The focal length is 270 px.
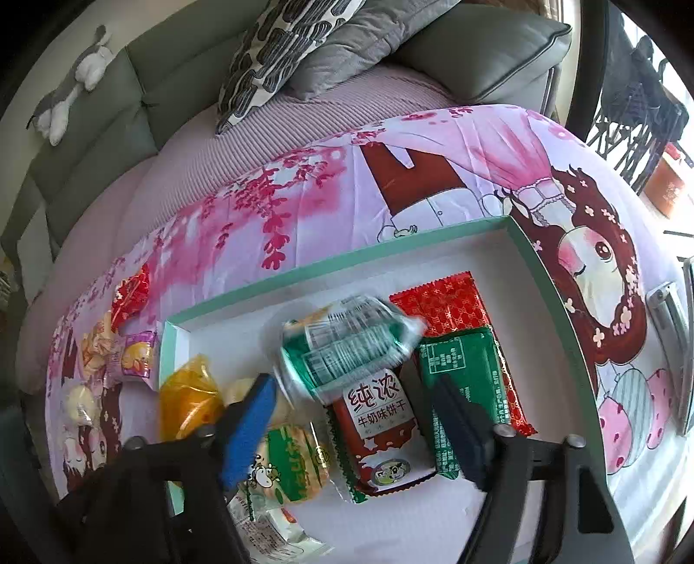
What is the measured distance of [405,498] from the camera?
5.16 inches

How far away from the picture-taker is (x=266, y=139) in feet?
1.079

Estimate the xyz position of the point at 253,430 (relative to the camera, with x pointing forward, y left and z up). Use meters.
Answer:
(0.080, 0.034, -0.043)

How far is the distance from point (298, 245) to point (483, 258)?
0.502ft

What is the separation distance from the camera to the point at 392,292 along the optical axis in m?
0.188

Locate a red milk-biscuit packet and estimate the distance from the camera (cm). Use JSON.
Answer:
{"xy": [381, 430], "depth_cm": 13.0}

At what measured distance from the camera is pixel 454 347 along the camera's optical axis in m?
0.127

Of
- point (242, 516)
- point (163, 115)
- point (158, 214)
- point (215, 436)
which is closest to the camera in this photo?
point (215, 436)

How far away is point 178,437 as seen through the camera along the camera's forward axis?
5.15 inches

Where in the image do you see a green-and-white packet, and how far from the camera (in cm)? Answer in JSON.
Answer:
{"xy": [347, 347], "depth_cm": 14.9}

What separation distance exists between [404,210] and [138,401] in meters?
0.330

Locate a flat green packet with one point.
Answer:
[463,381]

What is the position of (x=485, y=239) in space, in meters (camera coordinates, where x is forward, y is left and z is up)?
(0.177, -0.099, 0.049)

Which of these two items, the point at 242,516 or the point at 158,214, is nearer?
the point at 242,516

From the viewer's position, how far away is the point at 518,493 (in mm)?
43

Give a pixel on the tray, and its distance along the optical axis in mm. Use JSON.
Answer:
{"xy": [347, 260], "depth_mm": 181}

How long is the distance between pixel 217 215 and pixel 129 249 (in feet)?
0.703

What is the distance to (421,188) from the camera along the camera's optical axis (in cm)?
22.5

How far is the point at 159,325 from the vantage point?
22.6 cm

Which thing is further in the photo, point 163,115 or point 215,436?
point 163,115

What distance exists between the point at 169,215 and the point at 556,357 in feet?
1.622
